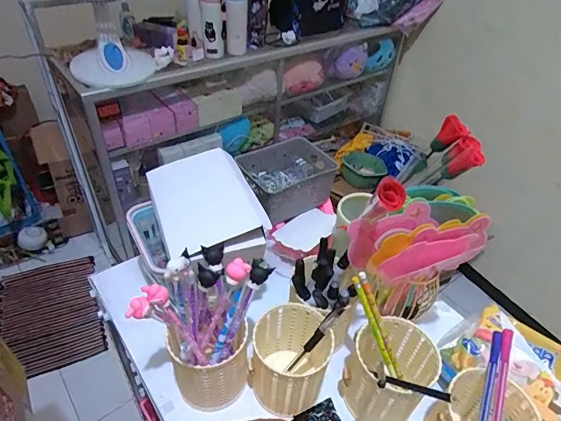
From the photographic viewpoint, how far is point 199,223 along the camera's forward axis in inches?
22.57

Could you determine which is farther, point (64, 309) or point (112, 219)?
point (112, 219)

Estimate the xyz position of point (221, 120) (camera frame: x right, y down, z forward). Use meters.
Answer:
(-0.221, -0.339, 1.490)

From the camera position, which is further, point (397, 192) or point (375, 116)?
point (375, 116)

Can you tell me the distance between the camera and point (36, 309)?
1.702 meters

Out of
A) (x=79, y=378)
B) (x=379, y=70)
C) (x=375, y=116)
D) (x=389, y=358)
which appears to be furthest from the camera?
(x=375, y=116)

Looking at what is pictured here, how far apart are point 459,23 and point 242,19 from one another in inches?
41.16

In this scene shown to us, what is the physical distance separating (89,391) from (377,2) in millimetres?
2022

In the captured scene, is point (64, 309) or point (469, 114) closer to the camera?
point (64, 309)

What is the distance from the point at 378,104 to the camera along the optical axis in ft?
6.796

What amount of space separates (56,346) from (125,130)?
0.980m

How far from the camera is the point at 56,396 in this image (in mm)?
1492

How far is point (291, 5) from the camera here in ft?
4.985

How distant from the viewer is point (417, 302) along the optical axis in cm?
51.4

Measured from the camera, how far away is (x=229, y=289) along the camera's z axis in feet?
1.387

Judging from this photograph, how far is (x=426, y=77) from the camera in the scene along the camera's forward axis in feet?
6.499

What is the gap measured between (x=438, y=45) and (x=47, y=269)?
6.869 feet

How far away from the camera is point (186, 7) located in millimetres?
1291

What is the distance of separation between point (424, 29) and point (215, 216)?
5.588ft

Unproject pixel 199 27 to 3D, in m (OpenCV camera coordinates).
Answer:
(-0.269, -0.608, 1.321)

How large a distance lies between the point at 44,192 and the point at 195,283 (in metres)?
1.876

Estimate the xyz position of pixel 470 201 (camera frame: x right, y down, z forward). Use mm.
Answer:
(214, -10, 449)

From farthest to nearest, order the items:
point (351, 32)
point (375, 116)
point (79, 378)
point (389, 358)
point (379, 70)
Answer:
1. point (375, 116)
2. point (379, 70)
3. point (351, 32)
4. point (79, 378)
5. point (389, 358)
